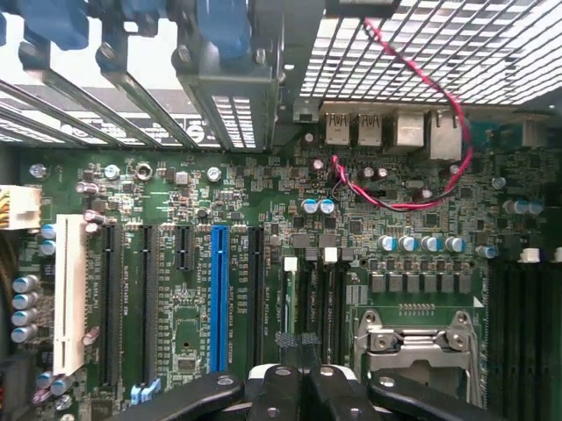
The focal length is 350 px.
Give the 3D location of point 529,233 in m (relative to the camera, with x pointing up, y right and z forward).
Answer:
(-0.012, 0.154, 0.211)

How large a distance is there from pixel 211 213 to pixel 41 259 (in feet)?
0.331

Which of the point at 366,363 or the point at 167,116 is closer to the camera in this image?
the point at 167,116

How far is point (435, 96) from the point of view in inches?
6.49

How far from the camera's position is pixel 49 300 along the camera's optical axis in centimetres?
19.8

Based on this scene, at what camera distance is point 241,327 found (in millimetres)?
203

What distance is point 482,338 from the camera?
210mm

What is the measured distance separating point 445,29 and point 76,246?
0.652ft

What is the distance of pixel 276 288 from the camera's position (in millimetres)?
205

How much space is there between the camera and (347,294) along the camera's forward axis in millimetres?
206

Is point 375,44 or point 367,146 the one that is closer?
point 375,44

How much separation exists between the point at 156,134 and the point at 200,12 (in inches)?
4.01

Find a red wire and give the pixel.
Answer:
[414, 206]

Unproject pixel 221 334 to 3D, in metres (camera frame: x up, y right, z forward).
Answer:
(-0.068, -0.033, 0.195)

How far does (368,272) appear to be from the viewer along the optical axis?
8.13 inches

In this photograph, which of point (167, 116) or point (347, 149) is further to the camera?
point (347, 149)

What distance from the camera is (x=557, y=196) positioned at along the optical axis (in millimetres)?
213

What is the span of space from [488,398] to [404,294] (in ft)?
0.270
